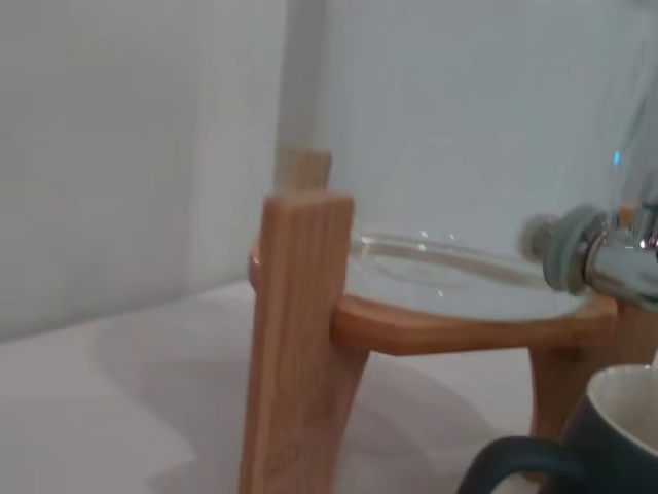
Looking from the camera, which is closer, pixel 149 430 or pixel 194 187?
pixel 149 430

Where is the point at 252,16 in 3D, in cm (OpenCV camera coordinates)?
(-4.9, -16.4, 44.3)

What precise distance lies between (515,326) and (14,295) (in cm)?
30.3

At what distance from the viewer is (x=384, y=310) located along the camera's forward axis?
0.226 metres

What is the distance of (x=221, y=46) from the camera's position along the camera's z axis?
0.434m

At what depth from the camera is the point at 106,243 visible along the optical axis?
421mm

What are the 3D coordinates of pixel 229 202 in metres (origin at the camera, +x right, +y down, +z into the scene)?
(-0.072, -0.037, 0.487)

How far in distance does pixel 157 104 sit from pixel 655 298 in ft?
1.049

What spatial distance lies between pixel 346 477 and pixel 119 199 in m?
0.236

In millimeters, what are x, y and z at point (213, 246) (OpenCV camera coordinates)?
(-85, -3, 488)

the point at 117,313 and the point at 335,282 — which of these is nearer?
the point at 335,282

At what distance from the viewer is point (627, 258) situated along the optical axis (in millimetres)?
211

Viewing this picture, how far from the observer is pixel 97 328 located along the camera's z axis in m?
0.407

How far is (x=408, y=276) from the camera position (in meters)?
0.261

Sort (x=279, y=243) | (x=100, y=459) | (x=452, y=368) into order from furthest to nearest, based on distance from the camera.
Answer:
(x=452, y=368) > (x=100, y=459) > (x=279, y=243)

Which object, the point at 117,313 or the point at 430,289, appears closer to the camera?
the point at 430,289

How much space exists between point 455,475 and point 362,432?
0.170 feet

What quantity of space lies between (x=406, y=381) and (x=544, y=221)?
0.187 metres

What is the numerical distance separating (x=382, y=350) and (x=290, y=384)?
3.4 cm

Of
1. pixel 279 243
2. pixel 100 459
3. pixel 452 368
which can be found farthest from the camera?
pixel 452 368

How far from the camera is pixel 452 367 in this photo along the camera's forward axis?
41.6 cm

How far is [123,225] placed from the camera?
1.398 feet

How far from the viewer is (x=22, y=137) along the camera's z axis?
1.181 feet
